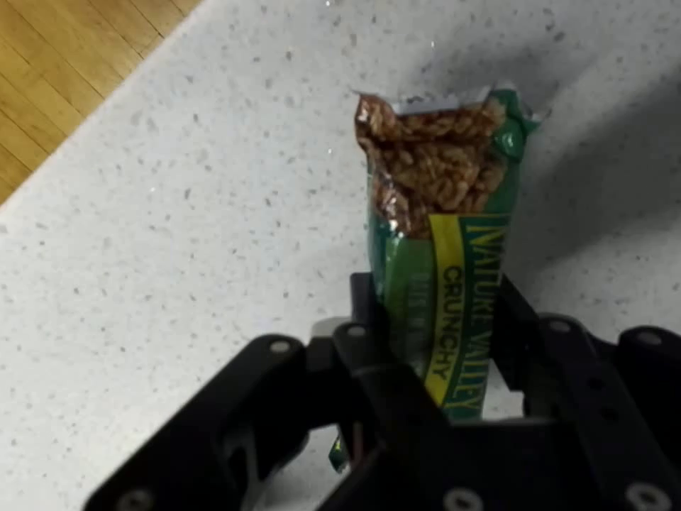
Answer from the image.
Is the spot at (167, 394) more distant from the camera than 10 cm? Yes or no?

yes

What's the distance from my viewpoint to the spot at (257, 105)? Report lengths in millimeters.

171

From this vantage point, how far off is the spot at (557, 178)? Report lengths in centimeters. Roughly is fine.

18

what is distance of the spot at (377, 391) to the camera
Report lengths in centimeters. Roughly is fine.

10

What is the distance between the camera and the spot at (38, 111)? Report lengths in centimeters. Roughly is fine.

103

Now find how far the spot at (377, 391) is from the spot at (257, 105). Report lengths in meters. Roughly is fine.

0.11

